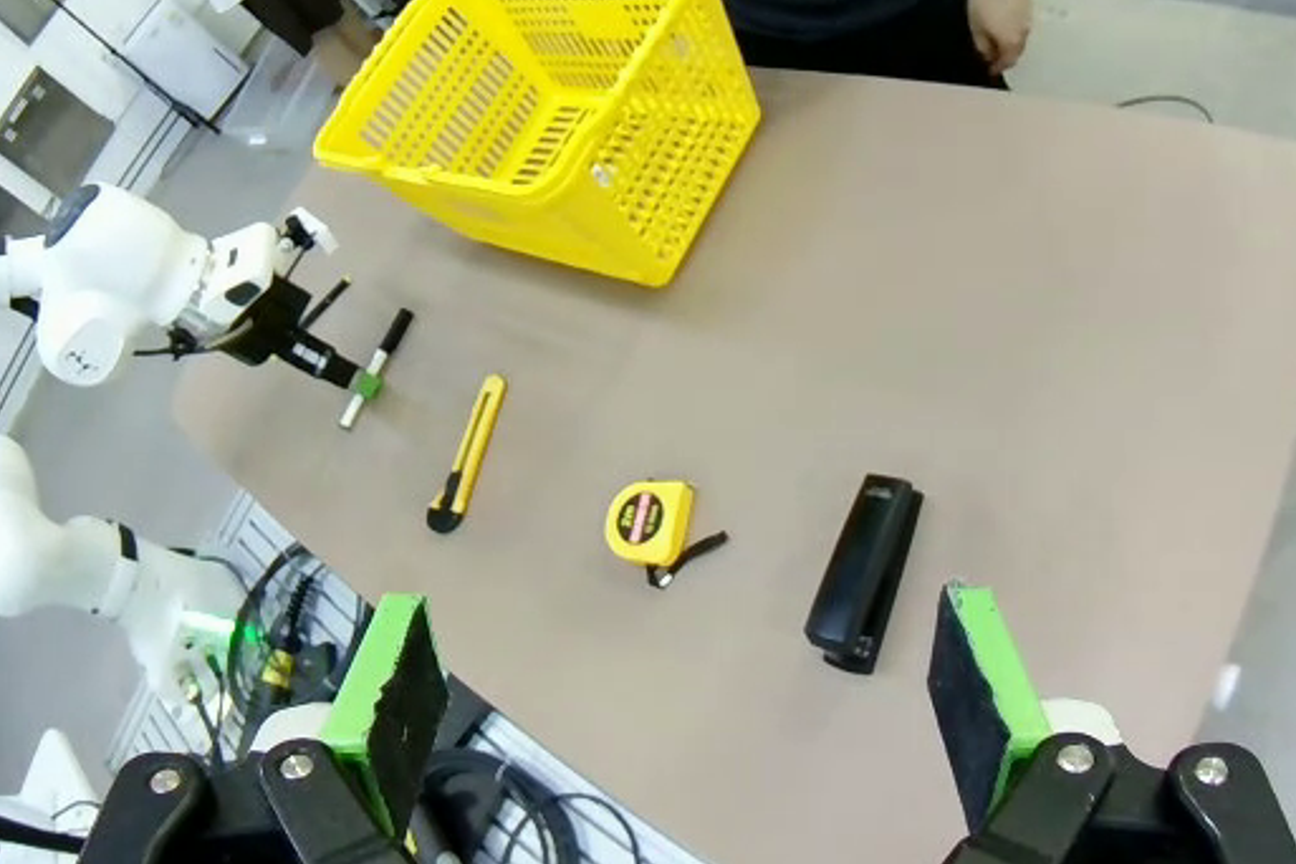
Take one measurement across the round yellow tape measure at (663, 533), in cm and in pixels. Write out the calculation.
Real span ≈ 6.8 cm
Endpoints: (628, 485), (683, 561)
Apparent span = √((683 − 628)² + (561 − 485)²) = 94 px
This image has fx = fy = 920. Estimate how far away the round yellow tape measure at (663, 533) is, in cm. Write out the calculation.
Depth = focal length × real span ÷ apparent span = 920 × 6.8 ÷ 94 = 66.6 cm
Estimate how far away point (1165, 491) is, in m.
0.489
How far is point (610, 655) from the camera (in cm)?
62.0
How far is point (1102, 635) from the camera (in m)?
0.468
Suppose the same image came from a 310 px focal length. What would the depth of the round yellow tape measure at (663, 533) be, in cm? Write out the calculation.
Depth = focal length × real span ÷ apparent span = 310 × 6.8 ÷ 94 = 22.4 cm
